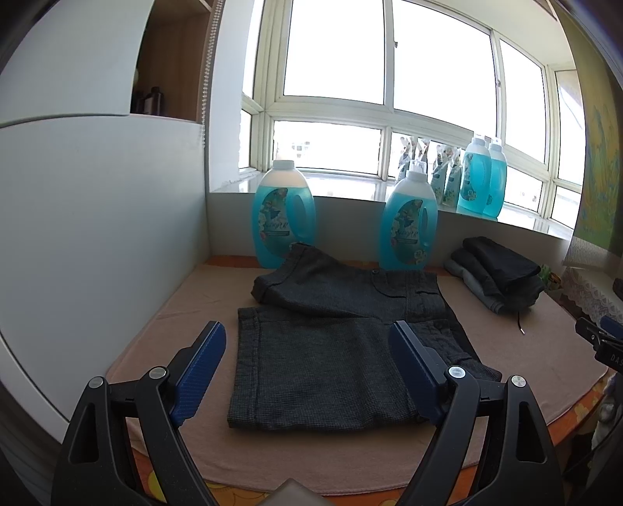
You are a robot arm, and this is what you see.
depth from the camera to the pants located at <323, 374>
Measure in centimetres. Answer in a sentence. The pants located at <323, 374> is at a depth of 30.2 centimetres.
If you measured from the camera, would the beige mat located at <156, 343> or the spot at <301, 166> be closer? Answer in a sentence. Of the beige mat located at <156, 343> and the spot at <301, 166>, nearest the camera position is the beige mat located at <156, 343>.
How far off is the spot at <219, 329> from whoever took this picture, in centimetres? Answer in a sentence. The range from the camera to the spot at <219, 329> is 10.7 centimetres.
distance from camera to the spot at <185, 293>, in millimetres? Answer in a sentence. In camera coordinates, the spot at <185, 293> has a depth of 491 millimetres.
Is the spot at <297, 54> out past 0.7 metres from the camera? Yes
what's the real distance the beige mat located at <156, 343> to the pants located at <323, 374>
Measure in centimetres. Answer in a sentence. The Euclidean distance from the beige mat located at <156, 343> to the pants located at <323, 374> measures 28.9 centimetres.
